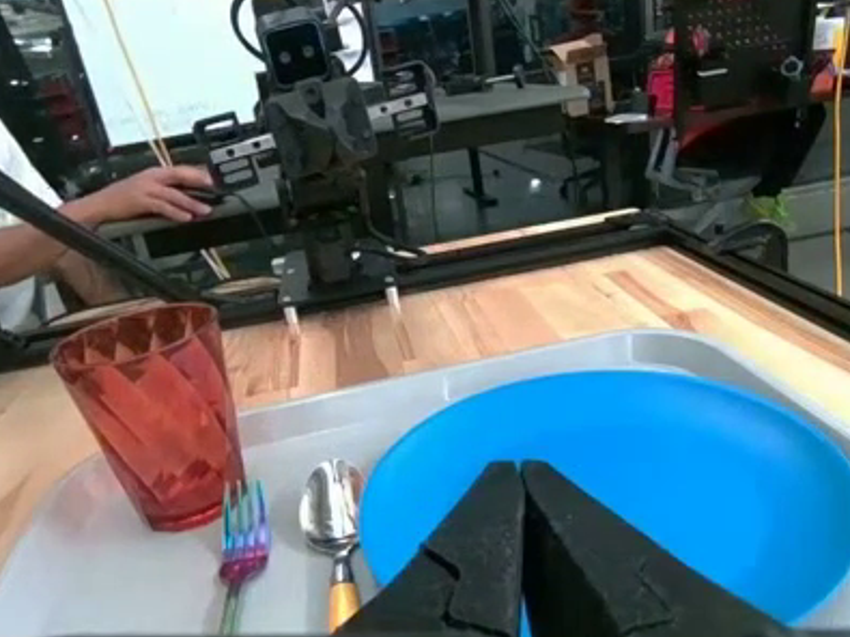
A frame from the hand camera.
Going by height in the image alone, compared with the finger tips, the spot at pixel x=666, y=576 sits lower.
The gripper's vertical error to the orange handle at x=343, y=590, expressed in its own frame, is 15.8 cm down.
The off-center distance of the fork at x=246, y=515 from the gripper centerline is 13.1 cm left.
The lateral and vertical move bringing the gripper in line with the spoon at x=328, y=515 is 8.1 cm left and 14.8 cm down.
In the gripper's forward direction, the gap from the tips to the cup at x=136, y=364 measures 22.7 cm.
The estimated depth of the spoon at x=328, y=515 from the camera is 37.0 cm.
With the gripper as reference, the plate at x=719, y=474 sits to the right.
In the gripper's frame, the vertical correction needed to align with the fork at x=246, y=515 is 15.9 cm down.
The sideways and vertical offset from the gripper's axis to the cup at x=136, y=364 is 17.1 cm left and 6.4 cm down.
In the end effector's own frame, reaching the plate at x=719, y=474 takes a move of 12.8 cm right, 12.9 cm down and 23.3 cm forward.
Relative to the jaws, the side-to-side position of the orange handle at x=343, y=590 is 6.6 cm left.
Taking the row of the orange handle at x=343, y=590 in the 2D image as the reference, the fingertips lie above it.
